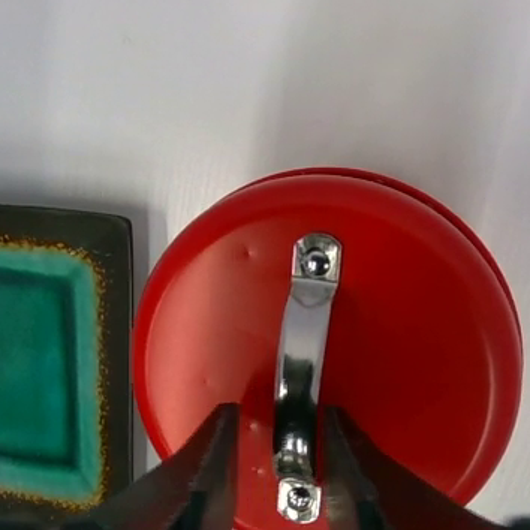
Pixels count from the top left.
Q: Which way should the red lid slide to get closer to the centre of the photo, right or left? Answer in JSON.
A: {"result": "left"}
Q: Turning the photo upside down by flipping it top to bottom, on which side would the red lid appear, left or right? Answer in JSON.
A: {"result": "right"}
